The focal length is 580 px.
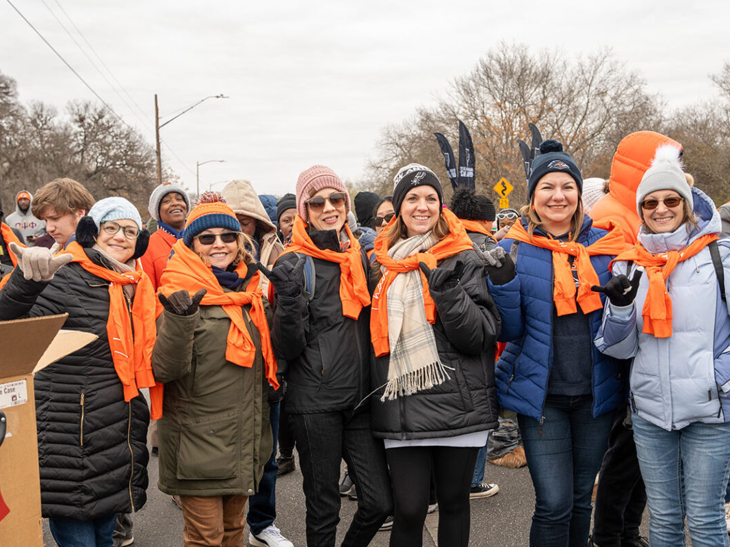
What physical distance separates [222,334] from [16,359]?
3.52 ft

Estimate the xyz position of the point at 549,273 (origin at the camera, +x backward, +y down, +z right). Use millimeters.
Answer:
(-2899, 2, 921)

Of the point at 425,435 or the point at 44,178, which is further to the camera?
the point at 44,178

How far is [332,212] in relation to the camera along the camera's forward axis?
128 inches

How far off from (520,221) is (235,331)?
5.33 feet

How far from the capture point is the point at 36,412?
2.78 m

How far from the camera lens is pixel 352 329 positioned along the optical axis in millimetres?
3086

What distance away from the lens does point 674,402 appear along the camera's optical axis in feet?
8.73

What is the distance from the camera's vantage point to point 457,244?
297 centimetres

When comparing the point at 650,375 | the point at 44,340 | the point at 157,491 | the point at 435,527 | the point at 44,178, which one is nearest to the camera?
the point at 44,340

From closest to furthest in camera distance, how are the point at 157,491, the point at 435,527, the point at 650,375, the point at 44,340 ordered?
the point at 44,340 → the point at 650,375 → the point at 435,527 → the point at 157,491

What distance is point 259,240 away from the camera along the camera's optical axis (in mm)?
4711

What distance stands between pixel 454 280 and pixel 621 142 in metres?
1.84

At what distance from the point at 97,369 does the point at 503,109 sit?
36133mm

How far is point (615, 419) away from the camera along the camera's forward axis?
3.27 metres

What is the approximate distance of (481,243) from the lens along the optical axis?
14.7ft

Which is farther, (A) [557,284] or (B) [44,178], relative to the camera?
(B) [44,178]

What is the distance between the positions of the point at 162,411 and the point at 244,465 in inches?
20.7

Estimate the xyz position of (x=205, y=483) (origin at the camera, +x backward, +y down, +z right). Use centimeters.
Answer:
(-302, 108, -82)

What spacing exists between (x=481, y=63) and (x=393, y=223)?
38.3 metres

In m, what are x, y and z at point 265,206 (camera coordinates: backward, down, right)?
(-5.63, -0.65, -0.95)

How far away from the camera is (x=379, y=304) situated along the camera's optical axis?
299cm

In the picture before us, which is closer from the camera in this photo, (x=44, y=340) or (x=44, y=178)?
(x=44, y=340)
